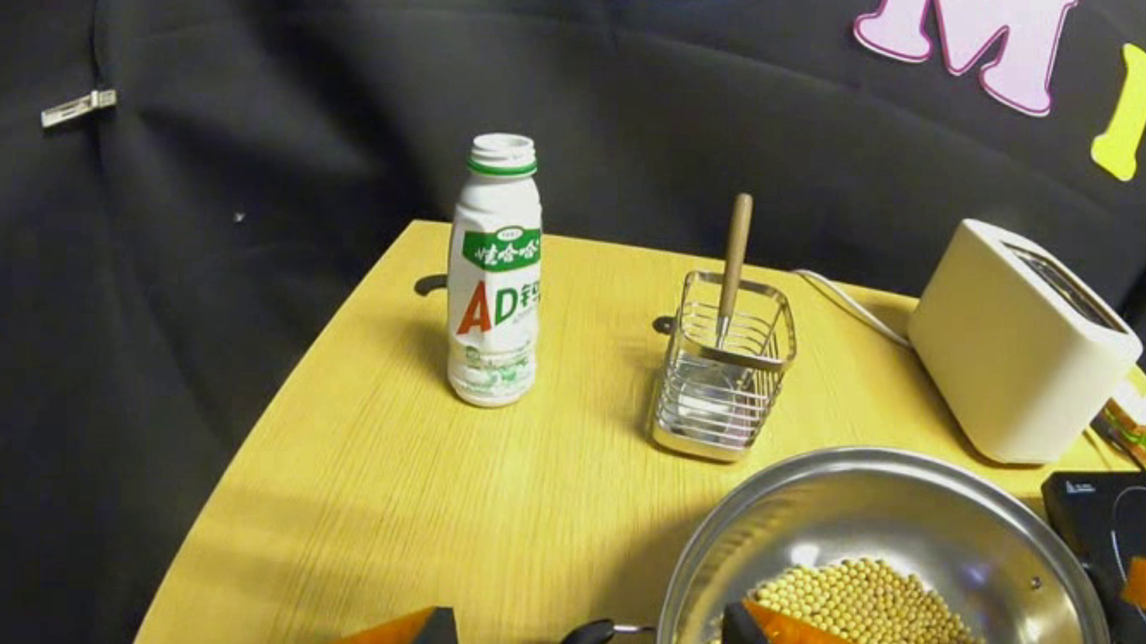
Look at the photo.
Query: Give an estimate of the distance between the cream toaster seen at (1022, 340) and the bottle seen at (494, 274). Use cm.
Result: around 42 centimeters
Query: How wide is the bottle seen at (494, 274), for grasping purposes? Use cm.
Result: around 5 centimeters
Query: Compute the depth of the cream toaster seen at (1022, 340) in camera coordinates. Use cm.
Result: around 36 centimeters
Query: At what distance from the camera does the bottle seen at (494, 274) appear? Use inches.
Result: around 12 inches
